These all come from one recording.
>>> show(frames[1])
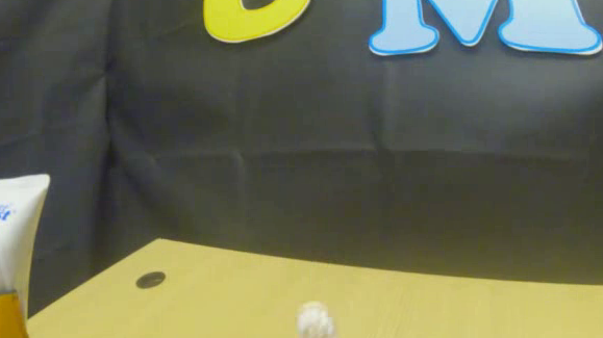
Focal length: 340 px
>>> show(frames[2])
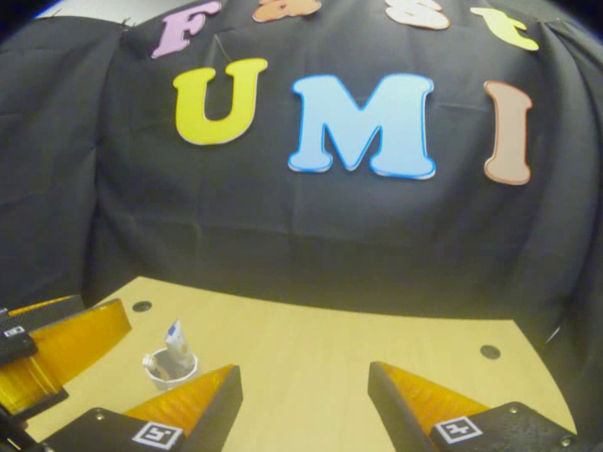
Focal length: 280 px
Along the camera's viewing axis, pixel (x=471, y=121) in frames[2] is 484 mm out.
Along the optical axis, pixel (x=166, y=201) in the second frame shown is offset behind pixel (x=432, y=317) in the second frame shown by 211 mm.
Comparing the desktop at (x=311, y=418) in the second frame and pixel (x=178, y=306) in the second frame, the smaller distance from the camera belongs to the desktop at (x=311, y=418) in the second frame.
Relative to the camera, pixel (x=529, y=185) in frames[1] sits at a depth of 397 mm.
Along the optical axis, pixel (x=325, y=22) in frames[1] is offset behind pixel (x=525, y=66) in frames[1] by 179 mm.
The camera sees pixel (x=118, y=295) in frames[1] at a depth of 444 mm.
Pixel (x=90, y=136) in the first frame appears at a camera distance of 842 mm.
